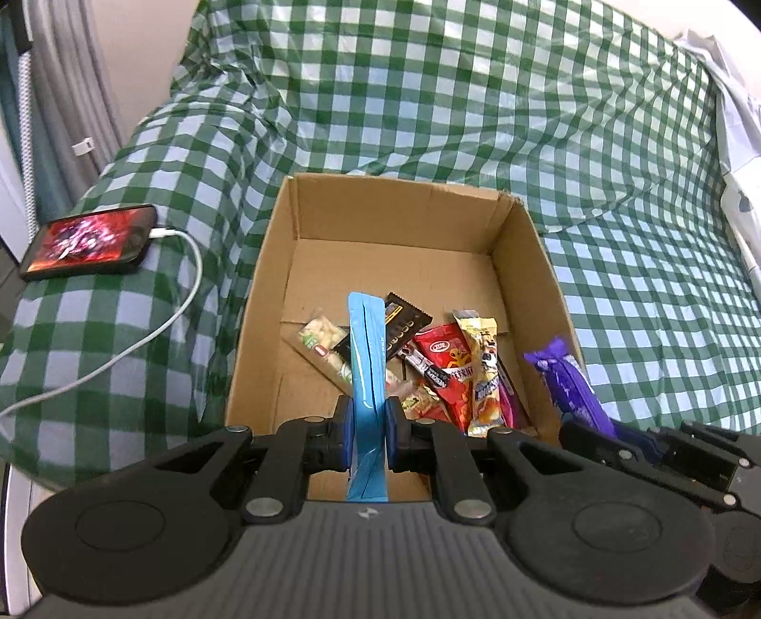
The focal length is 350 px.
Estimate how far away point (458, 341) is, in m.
0.375
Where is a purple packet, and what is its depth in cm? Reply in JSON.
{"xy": [571, 394], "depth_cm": 17.2}
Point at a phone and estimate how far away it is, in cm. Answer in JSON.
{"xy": [104, 241], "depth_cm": 24.8}
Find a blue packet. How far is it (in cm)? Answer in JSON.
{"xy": [365, 310], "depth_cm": 16.0}
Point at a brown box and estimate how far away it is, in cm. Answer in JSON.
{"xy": [447, 248], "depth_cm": 45.9}
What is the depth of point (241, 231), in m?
0.474
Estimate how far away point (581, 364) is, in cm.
26.2
